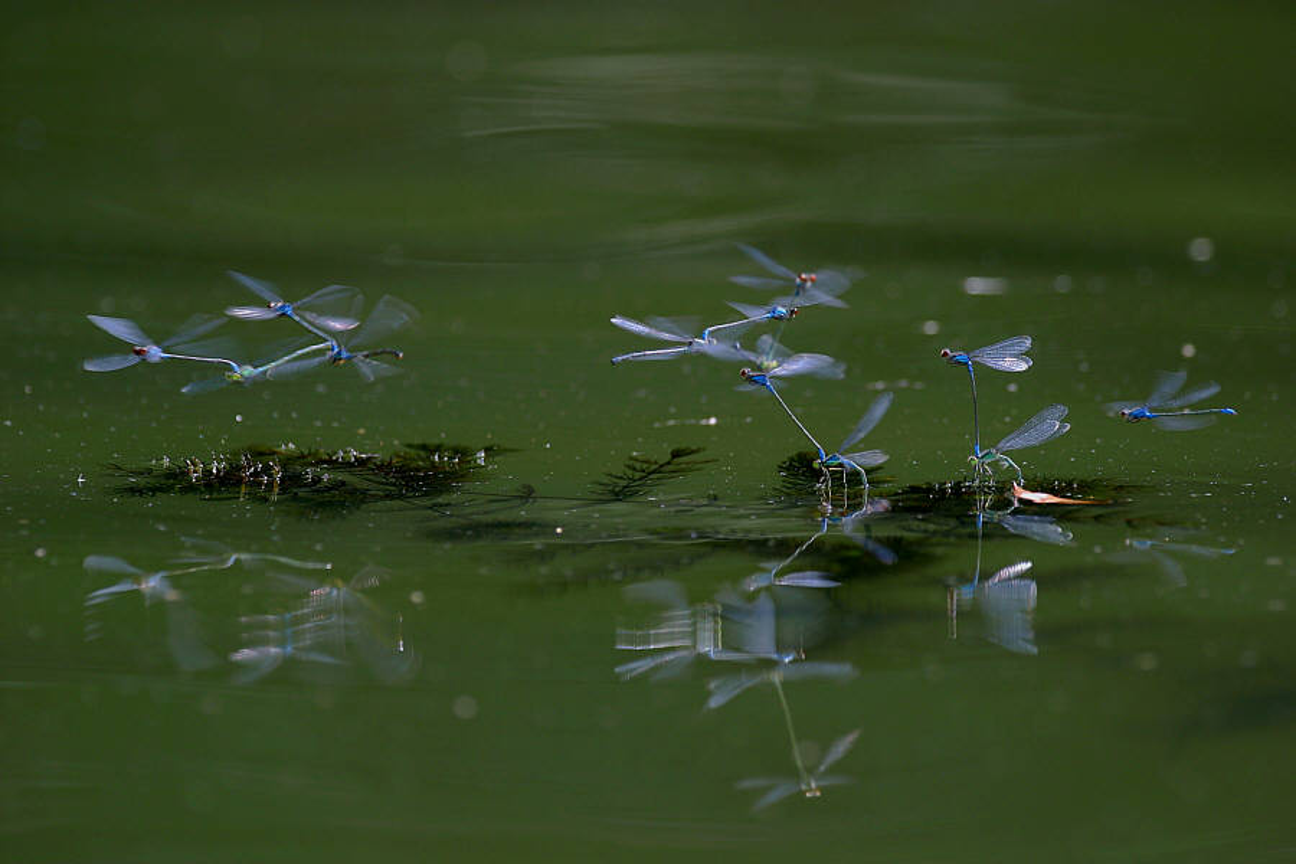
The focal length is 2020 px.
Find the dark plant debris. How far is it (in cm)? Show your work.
Location: (316, 475)
Edges: (114, 470), (488, 467)
Size in pixels = sqrt((488 - 114)^2 + (470 - 467)^2) = 374 px
Actual size: about 10.2 cm
Distance = focal length * actual size / size in pixels = 2020 * 10.2 / 374 = 55.1 cm
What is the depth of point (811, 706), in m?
0.417
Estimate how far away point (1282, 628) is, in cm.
45.0
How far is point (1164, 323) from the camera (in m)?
0.716
